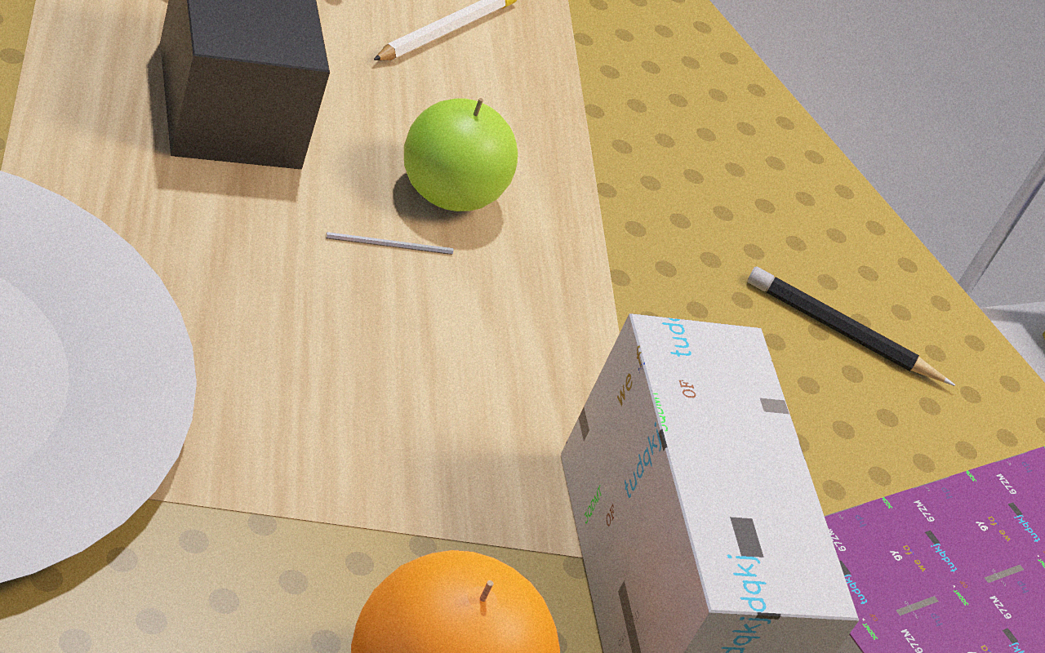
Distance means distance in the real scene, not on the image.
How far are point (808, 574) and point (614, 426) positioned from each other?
0.398ft

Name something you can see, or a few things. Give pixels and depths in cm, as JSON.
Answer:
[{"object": "box", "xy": [700, 500], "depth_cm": 71.5}]

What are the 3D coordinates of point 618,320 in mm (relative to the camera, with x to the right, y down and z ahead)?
(50, -3, 928)

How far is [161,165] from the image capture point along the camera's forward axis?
2.966 feet

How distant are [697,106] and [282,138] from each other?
290mm

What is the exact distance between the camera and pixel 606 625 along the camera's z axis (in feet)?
2.53

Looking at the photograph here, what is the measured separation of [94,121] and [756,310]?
0.36 m

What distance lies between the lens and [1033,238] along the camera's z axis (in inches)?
102.60

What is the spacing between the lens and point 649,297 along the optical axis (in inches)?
37.34

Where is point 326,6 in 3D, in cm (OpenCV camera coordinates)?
(-11.5, -18.7, 104.3)

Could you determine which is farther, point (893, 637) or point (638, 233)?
point (638, 233)

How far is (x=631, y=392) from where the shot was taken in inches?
30.35

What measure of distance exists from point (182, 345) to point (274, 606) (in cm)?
13.5

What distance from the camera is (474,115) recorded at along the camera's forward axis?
0.92 metres

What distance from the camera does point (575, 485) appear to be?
82.4 cm

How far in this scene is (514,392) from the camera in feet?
2.84

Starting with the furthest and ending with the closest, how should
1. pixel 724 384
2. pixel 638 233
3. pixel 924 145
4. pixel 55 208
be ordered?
pixel 924 145, pixel 638 233, pixel 55 208, pixel 724 384

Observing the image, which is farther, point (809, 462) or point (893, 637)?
point (809, 462)
